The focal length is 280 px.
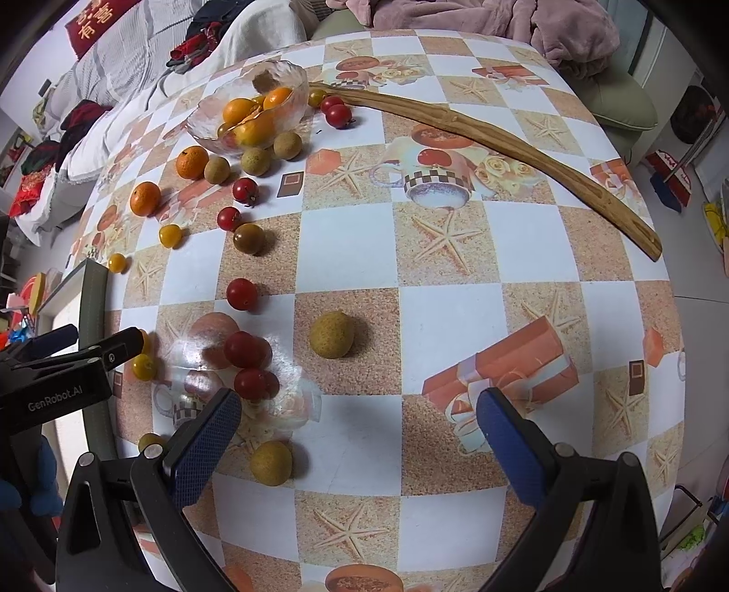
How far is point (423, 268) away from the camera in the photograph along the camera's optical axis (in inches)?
6.75

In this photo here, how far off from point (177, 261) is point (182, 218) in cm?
4.8

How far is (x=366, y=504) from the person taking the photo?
0.140 metres

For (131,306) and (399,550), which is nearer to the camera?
(399,550)

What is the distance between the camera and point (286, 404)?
0.163 metres

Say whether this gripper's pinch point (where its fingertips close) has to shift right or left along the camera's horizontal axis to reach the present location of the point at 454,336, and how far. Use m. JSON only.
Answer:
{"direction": "right", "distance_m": 0.056}

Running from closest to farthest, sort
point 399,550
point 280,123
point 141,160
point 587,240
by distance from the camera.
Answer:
point 399,550 → point 587,240 → point 280,123 → point 141,160

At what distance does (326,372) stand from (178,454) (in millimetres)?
108

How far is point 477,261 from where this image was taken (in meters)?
0.167

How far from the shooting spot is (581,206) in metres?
0.163

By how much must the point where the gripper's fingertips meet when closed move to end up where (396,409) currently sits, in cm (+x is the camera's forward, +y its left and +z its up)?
(2.4, -2.1, -2.0)

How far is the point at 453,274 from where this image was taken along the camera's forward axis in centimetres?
16.7

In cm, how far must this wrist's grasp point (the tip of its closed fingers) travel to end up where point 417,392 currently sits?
4.2

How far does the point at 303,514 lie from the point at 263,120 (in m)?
0.290

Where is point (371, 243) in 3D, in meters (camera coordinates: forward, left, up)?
(0.181, -0.009, 0.044)

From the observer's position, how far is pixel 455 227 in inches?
6.89

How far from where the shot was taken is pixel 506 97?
0.202 meters

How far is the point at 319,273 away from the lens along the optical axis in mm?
182

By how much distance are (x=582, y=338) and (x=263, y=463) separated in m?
0.214

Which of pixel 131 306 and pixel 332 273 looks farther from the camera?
pixel 131 306

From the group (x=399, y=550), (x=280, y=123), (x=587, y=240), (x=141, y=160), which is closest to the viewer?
(x=399, y=550)

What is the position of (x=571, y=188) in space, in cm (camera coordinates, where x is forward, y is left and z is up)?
(16.2, -17.4, 10.0)

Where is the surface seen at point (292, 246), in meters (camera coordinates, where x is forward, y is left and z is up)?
(0.190, 0.046, 0.045)

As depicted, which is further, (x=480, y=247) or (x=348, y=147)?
(x=348, y=147)

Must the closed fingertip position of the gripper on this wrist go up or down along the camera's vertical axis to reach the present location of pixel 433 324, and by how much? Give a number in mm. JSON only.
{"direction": "up", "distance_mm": 29}

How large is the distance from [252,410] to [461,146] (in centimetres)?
25.4
